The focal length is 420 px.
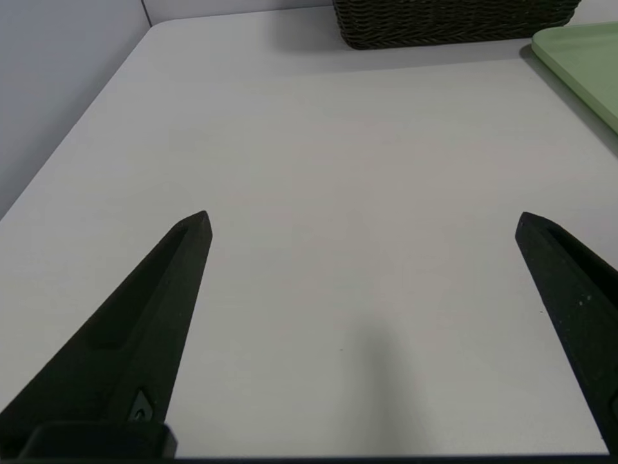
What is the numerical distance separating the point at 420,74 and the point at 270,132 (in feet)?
0.52

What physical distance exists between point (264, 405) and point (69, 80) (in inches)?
15.10

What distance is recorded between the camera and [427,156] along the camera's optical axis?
29.5 centimetres

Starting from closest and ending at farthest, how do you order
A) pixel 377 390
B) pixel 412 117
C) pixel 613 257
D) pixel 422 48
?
pixel 377 390, pixel 613 257, pixel 412 117, pixel 422 48

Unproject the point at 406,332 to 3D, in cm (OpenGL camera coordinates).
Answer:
(4.8, -4.9, -19.8)

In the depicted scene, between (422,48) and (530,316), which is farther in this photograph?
(422,48)

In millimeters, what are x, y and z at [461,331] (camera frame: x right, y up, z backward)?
(73, -48, -195)

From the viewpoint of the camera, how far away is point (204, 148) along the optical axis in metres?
0.34

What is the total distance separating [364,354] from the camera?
0.19 metres

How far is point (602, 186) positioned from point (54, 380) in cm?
29.8

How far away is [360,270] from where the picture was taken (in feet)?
0.75

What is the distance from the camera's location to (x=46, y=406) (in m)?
0.06

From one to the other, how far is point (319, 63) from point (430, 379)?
0.35 m

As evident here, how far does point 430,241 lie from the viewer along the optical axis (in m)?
0.24

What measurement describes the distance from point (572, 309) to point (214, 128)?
31.9 centimetres

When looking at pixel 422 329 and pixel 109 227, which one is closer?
pixel 422 329

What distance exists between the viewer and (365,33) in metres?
0.42

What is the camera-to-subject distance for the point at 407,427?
0.17 metres

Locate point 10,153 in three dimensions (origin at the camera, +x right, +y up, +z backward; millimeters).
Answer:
(-236, 62, -340)

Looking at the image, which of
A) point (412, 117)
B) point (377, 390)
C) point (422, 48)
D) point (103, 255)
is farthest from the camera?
point (422, 48)

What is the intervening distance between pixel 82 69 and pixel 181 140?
0.17 meters

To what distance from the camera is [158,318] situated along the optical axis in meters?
0.08

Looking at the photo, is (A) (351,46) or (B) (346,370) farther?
(A) (351,46)
